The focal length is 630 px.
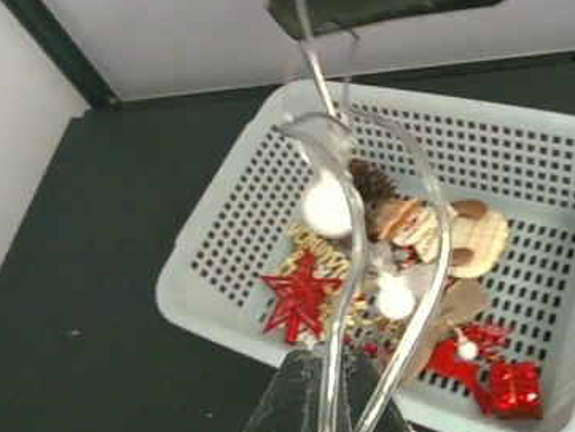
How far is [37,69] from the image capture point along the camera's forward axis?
32.44 inches

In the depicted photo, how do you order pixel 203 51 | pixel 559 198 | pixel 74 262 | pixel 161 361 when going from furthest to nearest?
pixel 203 51, pixel 74 262, pixel 161 361, pixel 559 198

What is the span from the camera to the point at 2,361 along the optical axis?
2.264ft

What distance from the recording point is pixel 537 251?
0.54m

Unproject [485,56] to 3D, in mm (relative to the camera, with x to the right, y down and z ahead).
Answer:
(245, -197, 747)

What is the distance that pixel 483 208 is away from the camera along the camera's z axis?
56.5 cm

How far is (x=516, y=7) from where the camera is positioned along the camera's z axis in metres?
0.68

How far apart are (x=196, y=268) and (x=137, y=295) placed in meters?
0.15

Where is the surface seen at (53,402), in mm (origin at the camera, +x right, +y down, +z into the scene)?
(-228, 181, 640)

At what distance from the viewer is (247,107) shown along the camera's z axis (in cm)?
77.6

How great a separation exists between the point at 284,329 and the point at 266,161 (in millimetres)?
159

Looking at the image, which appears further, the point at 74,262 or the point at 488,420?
the point at 74,262

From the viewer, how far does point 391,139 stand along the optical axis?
0.60 m

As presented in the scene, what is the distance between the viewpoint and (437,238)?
55.3cm

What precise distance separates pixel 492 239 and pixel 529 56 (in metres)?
0.29

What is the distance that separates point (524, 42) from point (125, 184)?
20.20 inches

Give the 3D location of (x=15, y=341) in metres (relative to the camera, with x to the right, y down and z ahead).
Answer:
(-0.290, 0.133, 0.698)

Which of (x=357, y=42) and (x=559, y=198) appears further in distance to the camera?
(x=357, y=42)

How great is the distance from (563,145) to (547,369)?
0.588 feet

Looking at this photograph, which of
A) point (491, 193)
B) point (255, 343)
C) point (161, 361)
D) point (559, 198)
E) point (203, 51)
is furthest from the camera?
point (203, 51)

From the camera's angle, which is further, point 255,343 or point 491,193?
point 491,193

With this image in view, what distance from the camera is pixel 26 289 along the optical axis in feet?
2.41

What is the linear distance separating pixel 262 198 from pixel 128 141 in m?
0.29
